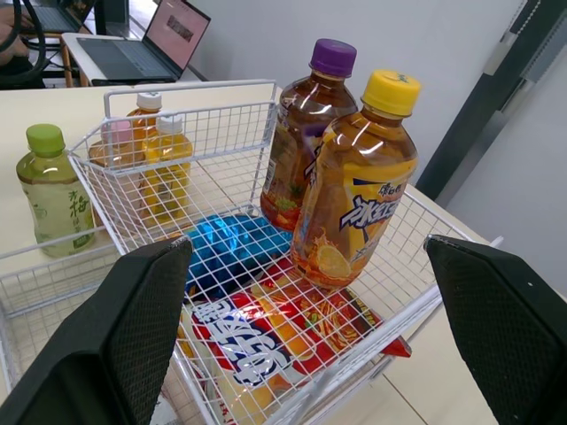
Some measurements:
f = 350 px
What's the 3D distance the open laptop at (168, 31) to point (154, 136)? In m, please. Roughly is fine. About 0.98 metres apart.
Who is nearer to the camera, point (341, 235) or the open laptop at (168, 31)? Point (341, 235) sits closer.
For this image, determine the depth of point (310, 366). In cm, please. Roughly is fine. I'd say 28 centimetres.
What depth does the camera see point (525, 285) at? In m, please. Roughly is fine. About 0.07 metres from the camera.
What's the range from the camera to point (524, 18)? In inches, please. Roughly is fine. Roughly 23 inches.
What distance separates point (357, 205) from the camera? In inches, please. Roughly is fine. 8 inches.
